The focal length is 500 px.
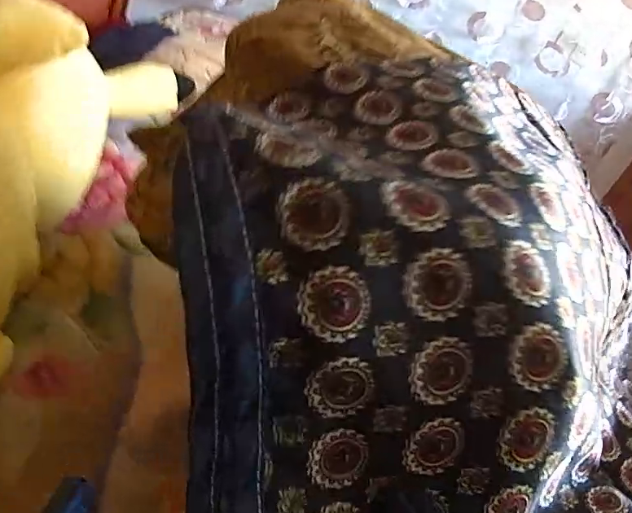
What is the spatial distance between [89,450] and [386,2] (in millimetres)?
1891

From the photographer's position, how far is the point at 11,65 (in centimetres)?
29.9

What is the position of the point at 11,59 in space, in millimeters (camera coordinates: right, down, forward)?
(-209, -156, 296)

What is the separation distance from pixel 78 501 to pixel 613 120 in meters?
2.352

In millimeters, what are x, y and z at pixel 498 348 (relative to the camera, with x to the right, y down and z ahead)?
(38, 18, 99)

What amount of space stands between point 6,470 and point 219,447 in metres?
0.268

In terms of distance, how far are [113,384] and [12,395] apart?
77 mm

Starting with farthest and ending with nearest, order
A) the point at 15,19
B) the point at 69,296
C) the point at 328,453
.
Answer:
the point at 69,296 > the point at 15,19 > the point at 328,453

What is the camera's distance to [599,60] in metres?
1.742

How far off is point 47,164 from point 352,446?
13.49 inches

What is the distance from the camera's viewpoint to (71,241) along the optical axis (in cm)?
40.6

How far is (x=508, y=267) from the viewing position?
0.342 ft

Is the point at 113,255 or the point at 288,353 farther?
the point at 113,255

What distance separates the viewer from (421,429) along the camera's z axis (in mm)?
97

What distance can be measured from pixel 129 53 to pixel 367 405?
81.9cm

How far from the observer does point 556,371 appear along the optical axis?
97 millimetres

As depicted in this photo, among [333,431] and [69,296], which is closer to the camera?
[333,431]

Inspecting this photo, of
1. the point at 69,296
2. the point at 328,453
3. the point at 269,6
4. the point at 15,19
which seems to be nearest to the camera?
the point at 328,453

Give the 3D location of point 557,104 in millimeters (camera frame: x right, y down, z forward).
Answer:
(1027, -681, 1888)

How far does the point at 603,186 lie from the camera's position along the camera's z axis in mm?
2071

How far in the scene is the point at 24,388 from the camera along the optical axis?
30.6 centimetres

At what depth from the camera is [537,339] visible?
0.099 metres

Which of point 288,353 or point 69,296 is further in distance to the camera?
point 69,296
